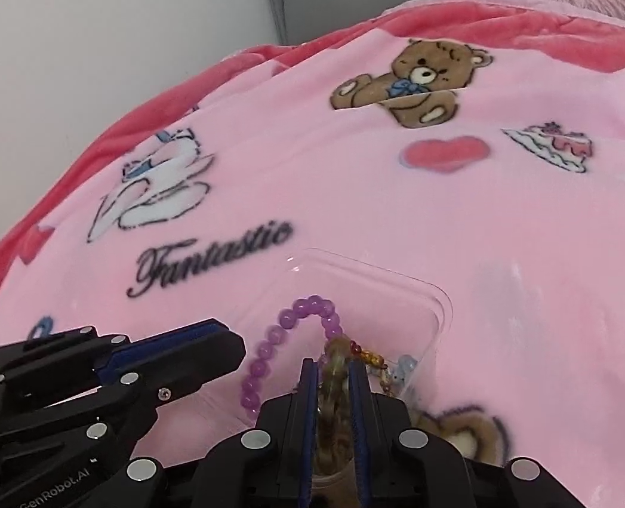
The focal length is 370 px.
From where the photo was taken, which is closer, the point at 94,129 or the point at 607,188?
the point at 607,188

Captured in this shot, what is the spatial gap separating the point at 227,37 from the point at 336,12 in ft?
1.04

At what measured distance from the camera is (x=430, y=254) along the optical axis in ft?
0.80

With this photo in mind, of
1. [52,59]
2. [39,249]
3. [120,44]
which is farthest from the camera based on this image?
[120,44]

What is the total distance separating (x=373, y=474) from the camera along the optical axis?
6.8 cm

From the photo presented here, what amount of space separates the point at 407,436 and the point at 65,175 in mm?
725

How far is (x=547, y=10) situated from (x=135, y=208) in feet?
2.17

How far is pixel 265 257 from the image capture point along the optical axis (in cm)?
28.9

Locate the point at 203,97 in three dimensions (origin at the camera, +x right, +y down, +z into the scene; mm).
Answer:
(-214, -310, 655)

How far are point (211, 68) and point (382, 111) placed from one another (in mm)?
483

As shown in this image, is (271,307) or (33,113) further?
(33,113)

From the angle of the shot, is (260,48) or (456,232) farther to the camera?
(260,48)

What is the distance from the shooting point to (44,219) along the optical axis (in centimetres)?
49.0

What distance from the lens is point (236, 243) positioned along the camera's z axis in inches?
12.11

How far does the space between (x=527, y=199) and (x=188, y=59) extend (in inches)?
36.53

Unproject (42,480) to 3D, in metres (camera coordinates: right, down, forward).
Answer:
(-0.070, 0.055, 0.061)

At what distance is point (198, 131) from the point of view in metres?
0.51

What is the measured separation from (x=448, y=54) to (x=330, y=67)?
7.01 inches

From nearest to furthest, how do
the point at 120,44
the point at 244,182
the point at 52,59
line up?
1. the point at 244,182
2. the point at 52,59
3. the point at 120,44

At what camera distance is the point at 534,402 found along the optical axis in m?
0.15

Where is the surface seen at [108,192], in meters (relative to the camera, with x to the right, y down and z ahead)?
(-0.305, -0.096, 0.485)

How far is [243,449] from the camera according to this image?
0.238 feet

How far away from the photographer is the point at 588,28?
0.35 meters
